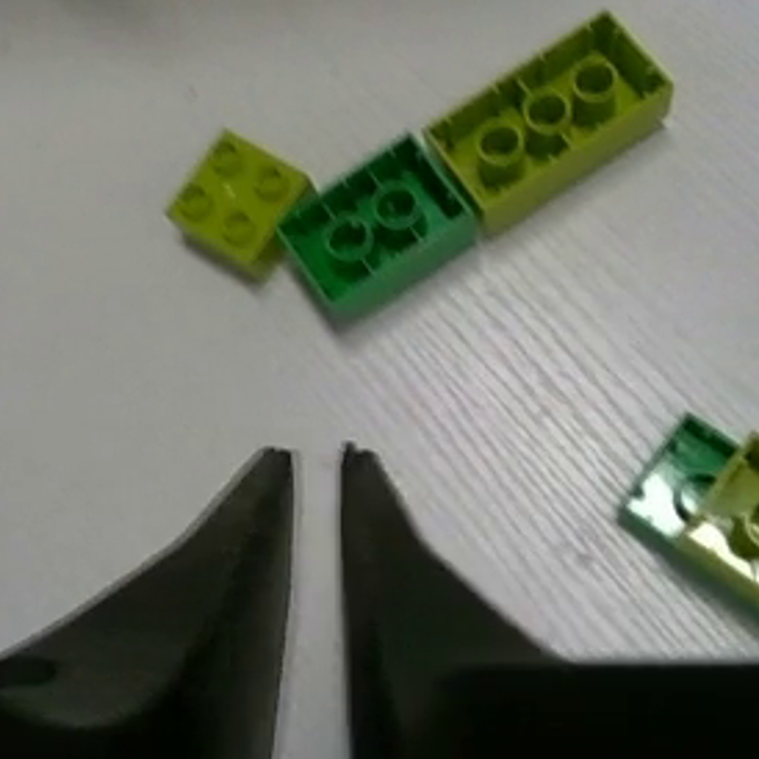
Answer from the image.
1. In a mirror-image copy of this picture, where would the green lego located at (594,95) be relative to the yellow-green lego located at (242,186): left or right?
left
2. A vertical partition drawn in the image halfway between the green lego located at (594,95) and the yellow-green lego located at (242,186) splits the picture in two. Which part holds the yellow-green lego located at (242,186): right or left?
left
